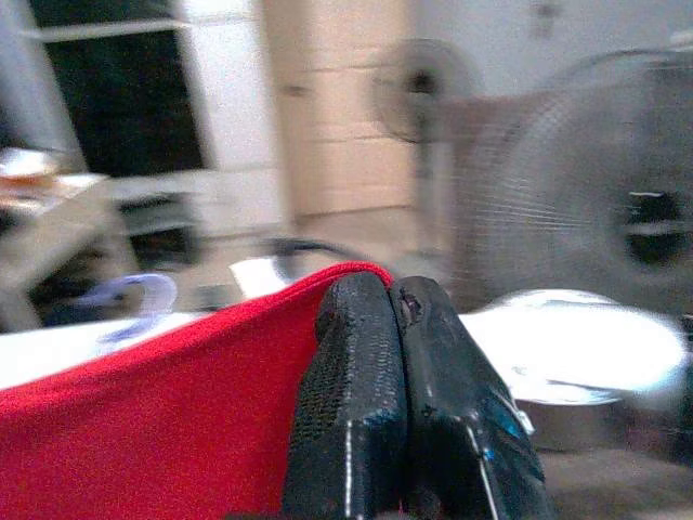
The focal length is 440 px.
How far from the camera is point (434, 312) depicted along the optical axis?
0.075 meters

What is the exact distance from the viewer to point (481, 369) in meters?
0.063

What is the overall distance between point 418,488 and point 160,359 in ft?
0.219

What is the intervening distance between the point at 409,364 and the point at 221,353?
53mm

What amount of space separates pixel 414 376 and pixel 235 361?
0.052 m

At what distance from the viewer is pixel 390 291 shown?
90 millimetres

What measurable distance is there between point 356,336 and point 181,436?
0.218ft

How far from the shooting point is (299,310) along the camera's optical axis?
3.86 inches

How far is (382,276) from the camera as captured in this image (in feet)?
0.317

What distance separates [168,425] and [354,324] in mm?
66

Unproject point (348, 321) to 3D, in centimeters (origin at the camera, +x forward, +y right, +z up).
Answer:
(7.0, 0.0, -0.9)

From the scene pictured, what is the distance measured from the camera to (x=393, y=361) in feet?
0.213

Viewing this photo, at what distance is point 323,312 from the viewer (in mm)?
81

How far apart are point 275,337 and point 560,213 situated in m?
0.540

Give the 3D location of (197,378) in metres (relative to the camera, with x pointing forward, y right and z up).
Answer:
(0.103, -0.035, -0.026)

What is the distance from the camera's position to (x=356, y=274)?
9.1 centimetres

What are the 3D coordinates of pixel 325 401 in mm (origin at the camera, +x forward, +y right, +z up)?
(60, -3, -18)

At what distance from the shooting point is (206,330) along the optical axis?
0.333ft
